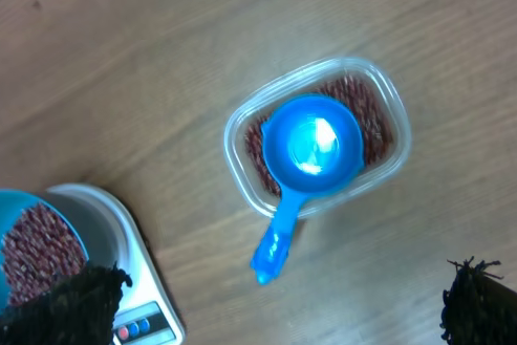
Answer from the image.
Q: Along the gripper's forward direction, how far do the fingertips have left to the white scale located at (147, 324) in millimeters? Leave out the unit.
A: 201
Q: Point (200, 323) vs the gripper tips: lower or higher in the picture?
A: lower
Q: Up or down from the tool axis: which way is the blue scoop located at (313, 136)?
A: down
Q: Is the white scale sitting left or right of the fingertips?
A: left
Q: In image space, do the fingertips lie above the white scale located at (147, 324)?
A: yes
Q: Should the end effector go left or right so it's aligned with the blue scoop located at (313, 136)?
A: right
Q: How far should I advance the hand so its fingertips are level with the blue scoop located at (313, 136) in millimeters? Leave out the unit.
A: 230
